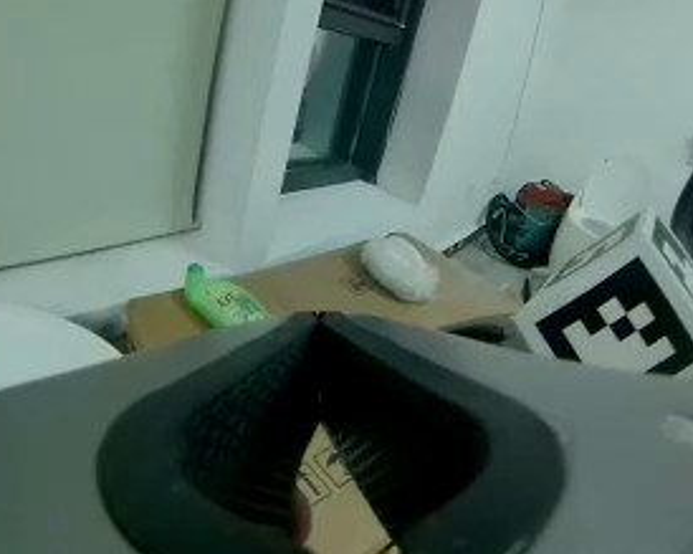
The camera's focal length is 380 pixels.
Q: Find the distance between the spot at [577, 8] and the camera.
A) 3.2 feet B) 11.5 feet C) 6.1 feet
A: C
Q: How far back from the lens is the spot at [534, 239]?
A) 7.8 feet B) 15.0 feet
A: A
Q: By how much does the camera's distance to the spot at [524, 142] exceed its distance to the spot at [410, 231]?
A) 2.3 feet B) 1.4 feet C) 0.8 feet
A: A
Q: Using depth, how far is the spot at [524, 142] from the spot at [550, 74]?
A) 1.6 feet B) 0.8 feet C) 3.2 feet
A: A
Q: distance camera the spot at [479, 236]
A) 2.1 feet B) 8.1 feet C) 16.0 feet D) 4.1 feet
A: B
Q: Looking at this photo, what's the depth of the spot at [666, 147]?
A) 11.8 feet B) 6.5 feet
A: B
